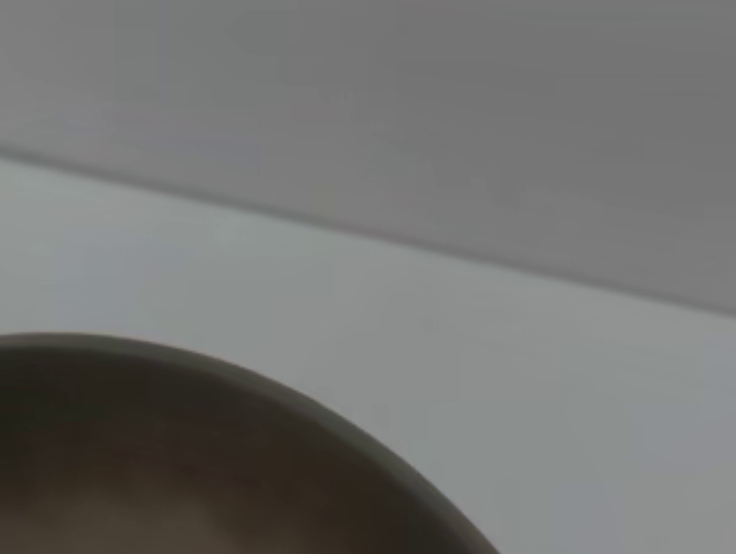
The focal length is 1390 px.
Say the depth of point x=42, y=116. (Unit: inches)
18.6 in

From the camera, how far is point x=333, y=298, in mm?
429 mm

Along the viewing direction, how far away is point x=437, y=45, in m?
0.389 m

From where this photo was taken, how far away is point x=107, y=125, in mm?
464 mm

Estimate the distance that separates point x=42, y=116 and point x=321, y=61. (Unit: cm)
11.8 cm

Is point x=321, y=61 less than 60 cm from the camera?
yes

